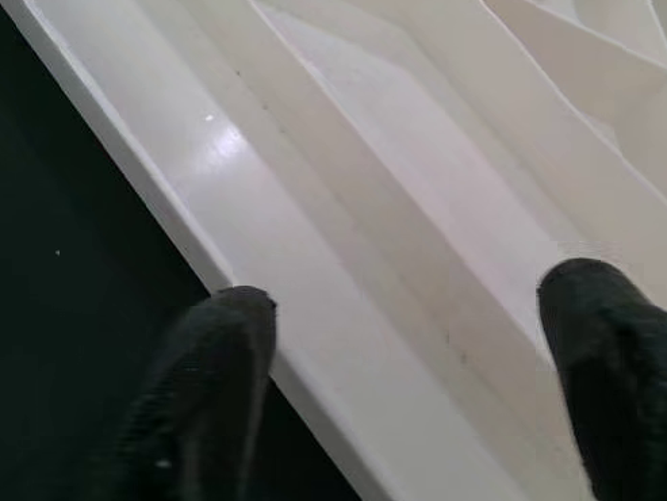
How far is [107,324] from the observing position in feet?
0.470

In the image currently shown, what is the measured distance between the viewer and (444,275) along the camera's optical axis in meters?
0.151

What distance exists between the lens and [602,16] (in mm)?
203

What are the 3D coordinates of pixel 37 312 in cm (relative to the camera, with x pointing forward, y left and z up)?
(14.0, 7.3, -1.5)

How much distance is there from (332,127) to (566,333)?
0.095 m

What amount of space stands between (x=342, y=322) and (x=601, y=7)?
0.531ft

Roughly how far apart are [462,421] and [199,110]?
11.3 cm

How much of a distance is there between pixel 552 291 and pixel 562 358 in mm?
11

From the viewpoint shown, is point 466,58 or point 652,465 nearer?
point 652,465

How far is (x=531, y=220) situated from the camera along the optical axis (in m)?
0.174

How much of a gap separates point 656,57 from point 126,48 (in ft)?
0.565

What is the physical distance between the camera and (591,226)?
17.4cm

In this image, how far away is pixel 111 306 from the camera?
0.146 meters

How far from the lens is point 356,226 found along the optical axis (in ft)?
0.523

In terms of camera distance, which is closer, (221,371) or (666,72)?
(221,371)

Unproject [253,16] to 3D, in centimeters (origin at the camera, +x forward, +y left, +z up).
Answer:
(16.0, 2.3, 6.8)

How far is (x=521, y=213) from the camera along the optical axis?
17.4 cm

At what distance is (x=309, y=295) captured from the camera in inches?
5.81

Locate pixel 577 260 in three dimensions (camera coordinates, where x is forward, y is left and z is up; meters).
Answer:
(0.090, -0.041, -0.002)

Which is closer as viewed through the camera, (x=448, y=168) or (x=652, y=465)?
(x=652, y=465)

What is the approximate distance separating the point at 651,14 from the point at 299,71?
0.132 meters
